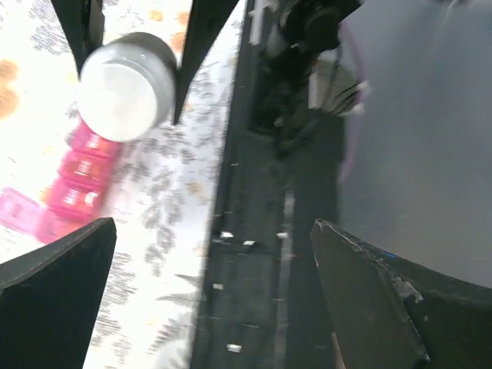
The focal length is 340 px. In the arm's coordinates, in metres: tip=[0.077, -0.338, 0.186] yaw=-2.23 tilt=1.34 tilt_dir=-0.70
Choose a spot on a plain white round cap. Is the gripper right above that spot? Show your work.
Plain white round cap: at (117, 98)
Where the gripper would land: (188, 291)
Offset right in the image ≈ -0.049 m
Offset up in the image ≈ 0.060 m
Image right, in the arm's axes = (cos(yaw), sin(yaw)) = (cos(-2.23), sin(-2.23)) = (-0.612, -0.790)
Image up, in the arm's axes = (-sin(yaw), cos(yaw)) = (0.790, -0.612)
Move = offset right · image right + offset up · image up = -0.049 · (-0.612, -0.790) + 0.060 · (0.790, -0.612) = (0.077, 0.002) m
New position = tip + move = (0.077, -0.338) + (0.077, 0.002) = (0.154, -0.336) m
Length of the move = √(0.077² + 0.002²) = 0.077 m
Lined up (within 0.02 m)? 0.077 ≥ 0.02, so no
